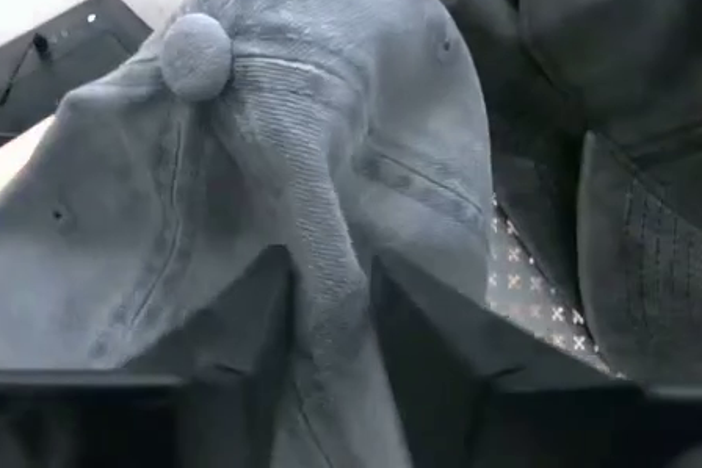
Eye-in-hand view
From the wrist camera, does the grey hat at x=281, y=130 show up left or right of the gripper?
left

